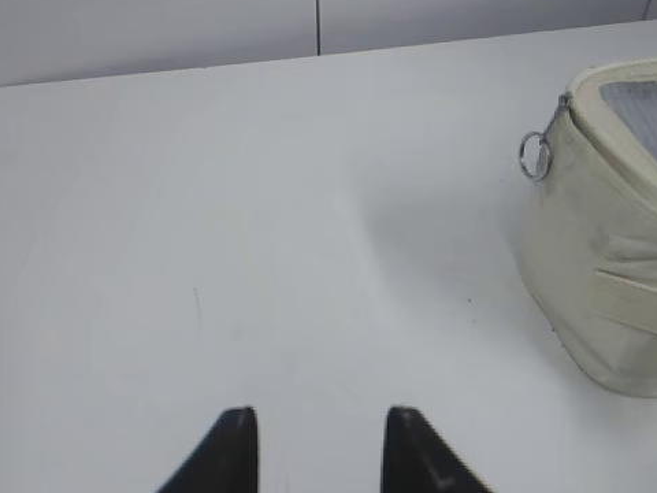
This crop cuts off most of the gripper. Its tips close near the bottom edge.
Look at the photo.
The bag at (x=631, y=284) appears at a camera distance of 13.4 in.
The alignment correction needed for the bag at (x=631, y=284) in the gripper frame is 6.3 in to the right and 2.0 in down.
